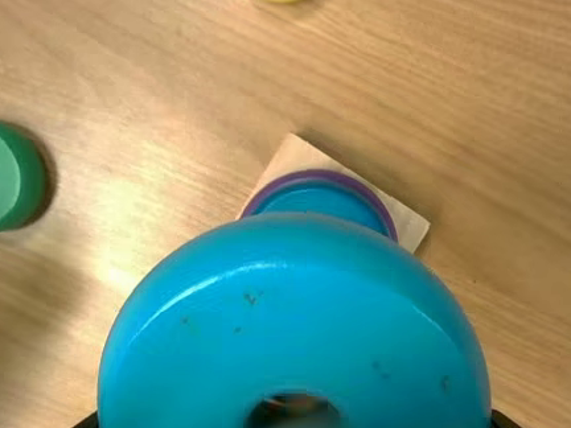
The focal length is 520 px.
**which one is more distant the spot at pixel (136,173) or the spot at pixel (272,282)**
The spot at pixel (136,173).

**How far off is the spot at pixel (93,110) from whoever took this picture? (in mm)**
277mm.

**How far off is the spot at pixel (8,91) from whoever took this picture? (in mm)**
279mm.

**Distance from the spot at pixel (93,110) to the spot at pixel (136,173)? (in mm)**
40mm.

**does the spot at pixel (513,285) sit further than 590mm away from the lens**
No.

